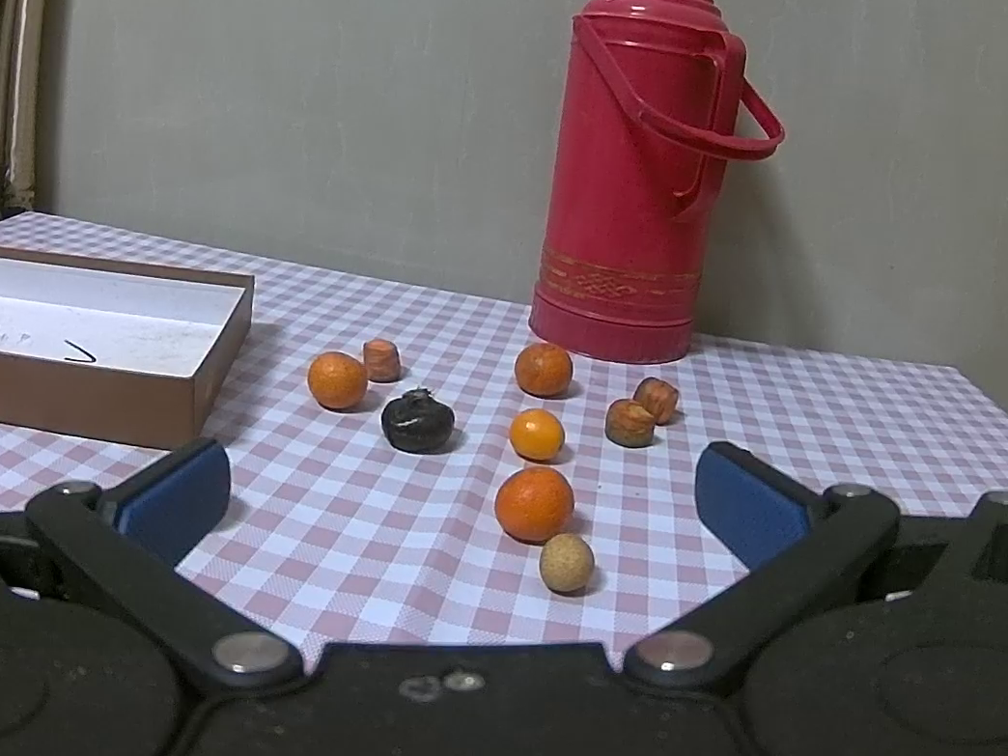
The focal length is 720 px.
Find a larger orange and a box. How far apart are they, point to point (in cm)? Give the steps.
Larger orange: pixel (533, 507), depth ≈ 33.5 cm
Box: pixel (169, 346), depth ≈ 51.5 cm
Difference in the image plane ≈ 26.4 cm
Depth difference = 51.5 − 33.5 = 18.0 cm
Straight-line distance = √(difference in the image plane² + depth difference²) = √(26.4² + 18.0²) = 32.0 cm
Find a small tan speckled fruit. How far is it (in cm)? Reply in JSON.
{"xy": [566, 564], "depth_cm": 29.7}
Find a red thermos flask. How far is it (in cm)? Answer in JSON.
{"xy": [657, 84], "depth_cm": 55.7}
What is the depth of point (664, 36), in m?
0.548
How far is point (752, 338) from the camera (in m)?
0.735
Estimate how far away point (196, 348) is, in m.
0.522
